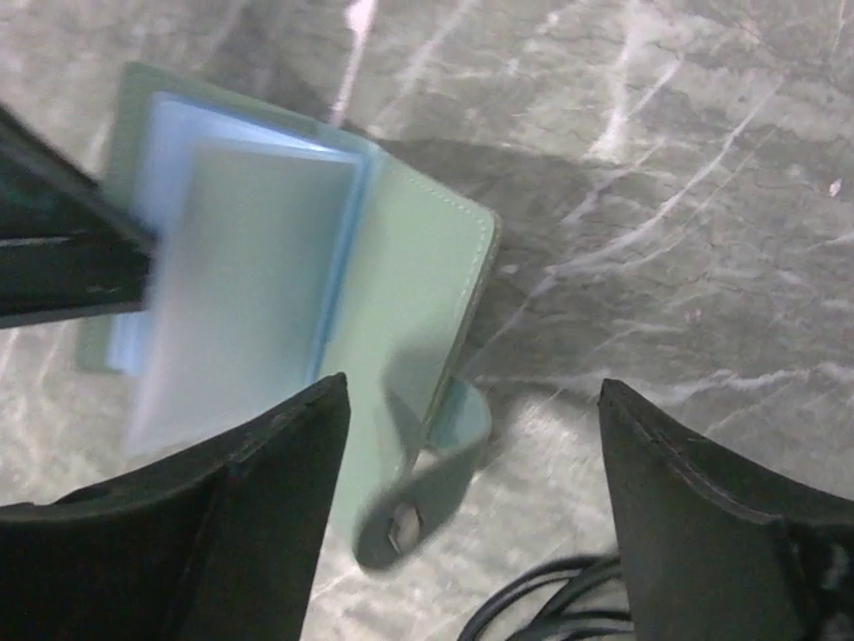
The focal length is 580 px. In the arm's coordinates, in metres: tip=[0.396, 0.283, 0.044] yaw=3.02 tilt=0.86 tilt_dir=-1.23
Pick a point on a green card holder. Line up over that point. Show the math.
Green card holder: pixel (426, 241)
Where the gripper would land: (524, 366)
Gap right in the image ≈ -0.025 m
Gap up in the image ≈ 0.037 m
Image right, in the arm's axes = (cos(yaw), sin(yaw)) = (cos(3.02), sin(3.02)) = (-0.993, 0.121)
Image up, in the arm's axes = (-sin(yaw), cos(yaw)) = (-0.121, -0.993)
Move = gap right × image right + gap up × image up = -0.025 × (-0.993, 0.121) + 0.037 × (-0.121, -0.993) = (0.020, -0.040) m
Target = tip + move = (0.396, 0.283) + (0.020, -0.040) = (0.416, 0.243) m
Length of the move = √(0.020² + (-0.040)²) = 0.045 m
Lined up already (within 0.02 m)? 0.045 ≥ 0.02, so no
